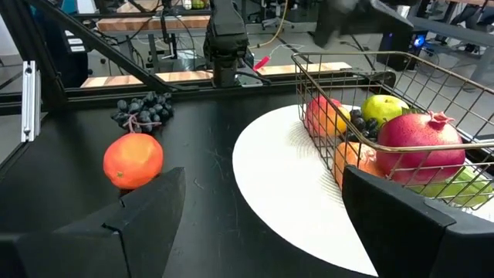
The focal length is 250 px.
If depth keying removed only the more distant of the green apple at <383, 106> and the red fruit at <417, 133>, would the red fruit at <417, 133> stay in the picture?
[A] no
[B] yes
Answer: B
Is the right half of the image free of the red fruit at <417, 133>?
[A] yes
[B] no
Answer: B
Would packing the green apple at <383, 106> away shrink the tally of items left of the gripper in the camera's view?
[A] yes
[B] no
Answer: B
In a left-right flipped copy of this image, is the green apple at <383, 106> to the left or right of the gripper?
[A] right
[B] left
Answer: B
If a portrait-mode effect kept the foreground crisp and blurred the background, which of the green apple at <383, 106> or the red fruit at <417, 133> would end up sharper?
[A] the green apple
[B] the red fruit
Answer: B
